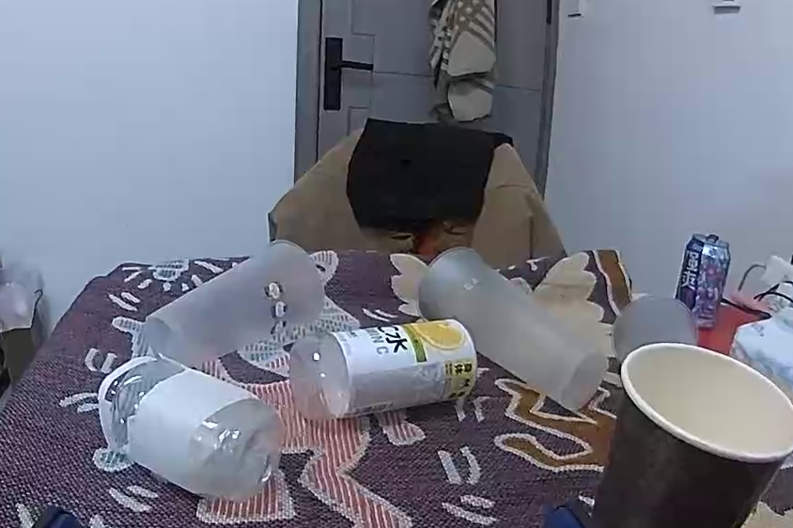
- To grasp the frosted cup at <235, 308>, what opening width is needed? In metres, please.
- Close to 0.066 metres.
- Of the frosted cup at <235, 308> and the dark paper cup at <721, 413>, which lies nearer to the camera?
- Looks like the dark paper cup.
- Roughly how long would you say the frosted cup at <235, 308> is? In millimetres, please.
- Estimated 172 millimetres.
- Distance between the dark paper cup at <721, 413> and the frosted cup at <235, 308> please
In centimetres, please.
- That's roughly 38.3 centimetres.
